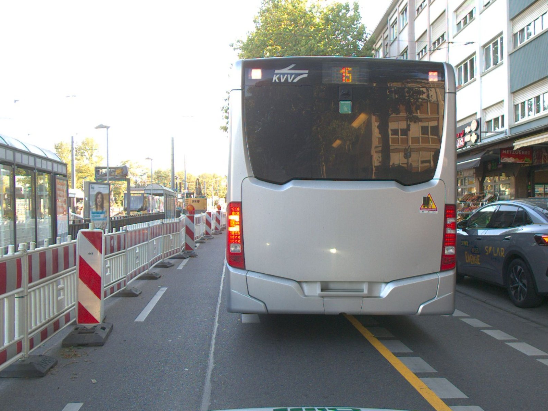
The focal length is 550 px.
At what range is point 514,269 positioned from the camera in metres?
8.57

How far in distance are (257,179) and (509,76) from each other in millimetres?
19487

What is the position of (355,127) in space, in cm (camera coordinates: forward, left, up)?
(574, -85, 78)

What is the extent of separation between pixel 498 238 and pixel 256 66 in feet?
18.0

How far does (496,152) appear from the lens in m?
22.2

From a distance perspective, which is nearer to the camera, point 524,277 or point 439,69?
point 439,69

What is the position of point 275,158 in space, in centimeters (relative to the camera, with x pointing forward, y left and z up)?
(577, -1, 47)

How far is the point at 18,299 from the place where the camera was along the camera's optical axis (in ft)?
16.0

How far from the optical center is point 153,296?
9.16 meters

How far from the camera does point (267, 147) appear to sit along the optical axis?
19.0ft

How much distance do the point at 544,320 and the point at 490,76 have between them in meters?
19.5

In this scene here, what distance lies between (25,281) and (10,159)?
25.4ft

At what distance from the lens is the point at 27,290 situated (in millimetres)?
5050

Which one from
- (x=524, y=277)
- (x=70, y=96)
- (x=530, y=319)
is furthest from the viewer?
(x=70, y=96)

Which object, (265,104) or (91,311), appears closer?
(265,104)

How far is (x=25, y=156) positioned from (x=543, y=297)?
10939 mm

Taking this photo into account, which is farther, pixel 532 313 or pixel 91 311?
pixel 532 313

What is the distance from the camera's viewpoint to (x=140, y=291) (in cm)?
946

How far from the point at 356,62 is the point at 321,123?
28.0 inches

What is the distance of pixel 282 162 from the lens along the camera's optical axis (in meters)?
5.79

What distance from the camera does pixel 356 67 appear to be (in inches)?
229

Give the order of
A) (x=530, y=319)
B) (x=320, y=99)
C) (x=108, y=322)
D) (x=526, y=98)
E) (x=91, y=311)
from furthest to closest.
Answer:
(x=526, y=98) > (x=530, y=319) > (x=108, y=322) > (x=91, y=311) > (x=320, y=99)

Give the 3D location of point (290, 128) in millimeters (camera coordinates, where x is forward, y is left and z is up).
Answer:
(5790, -180, 763)
